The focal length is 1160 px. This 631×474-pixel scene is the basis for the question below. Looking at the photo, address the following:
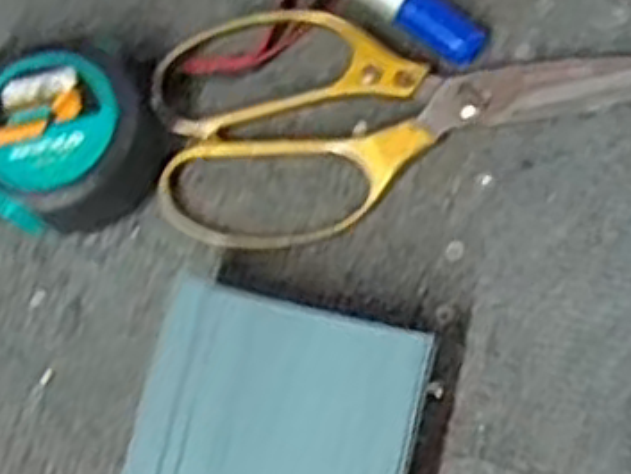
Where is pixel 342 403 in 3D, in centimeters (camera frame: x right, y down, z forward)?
(0.9, 5.2, 36.5)

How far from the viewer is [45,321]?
1.396ft

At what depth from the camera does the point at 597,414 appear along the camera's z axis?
15.45 inches

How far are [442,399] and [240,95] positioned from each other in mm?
135

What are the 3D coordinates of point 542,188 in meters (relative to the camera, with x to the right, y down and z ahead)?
(0.082, -0.017, 0.414)

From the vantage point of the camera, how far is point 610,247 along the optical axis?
40.6 centimetres

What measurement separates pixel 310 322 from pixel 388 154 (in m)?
0.077

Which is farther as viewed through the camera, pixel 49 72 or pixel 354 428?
pixel 49 72

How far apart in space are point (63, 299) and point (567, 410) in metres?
0.182

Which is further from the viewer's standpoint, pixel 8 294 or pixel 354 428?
pixel 8 294

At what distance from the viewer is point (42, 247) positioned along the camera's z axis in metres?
0.432

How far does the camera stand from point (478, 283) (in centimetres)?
40.8

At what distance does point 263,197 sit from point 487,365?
10.2cm

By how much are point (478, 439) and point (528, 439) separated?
0.056ft

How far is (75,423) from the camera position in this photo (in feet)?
1.365

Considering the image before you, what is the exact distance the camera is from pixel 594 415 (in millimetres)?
392

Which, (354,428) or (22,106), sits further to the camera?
(22,106)

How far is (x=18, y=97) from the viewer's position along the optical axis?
0.404 meters

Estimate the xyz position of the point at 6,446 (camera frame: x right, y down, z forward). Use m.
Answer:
(-0.106, 0.072, 0.416)

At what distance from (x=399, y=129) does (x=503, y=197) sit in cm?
4.5

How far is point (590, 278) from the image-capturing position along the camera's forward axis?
1.326 ft
